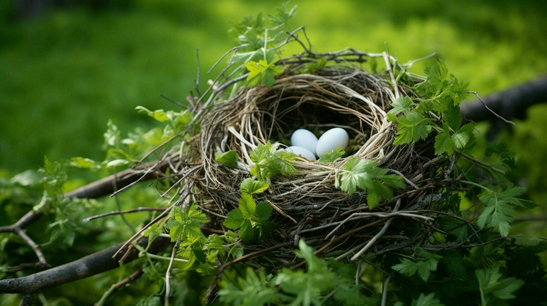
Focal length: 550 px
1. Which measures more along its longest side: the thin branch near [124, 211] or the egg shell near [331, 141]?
the thin branch
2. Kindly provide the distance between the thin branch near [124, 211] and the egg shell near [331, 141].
163 millimetres
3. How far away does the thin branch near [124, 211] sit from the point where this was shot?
401 millimetres
